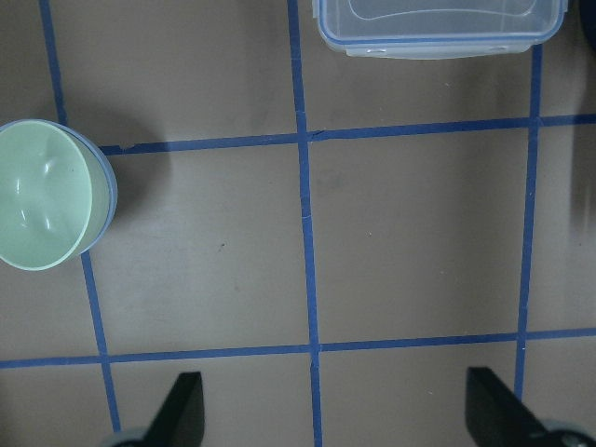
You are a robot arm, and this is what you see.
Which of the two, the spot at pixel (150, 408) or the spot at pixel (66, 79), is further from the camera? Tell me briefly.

The spot at pixel (150, 408), by depth.

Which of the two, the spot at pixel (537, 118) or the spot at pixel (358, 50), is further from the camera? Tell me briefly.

The spot at pixel (537, 118), by depth.

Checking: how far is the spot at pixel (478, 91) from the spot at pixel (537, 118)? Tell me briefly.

6.8 cm or so.

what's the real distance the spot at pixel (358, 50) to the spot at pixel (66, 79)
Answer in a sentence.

That's roughly 29.5 cm.

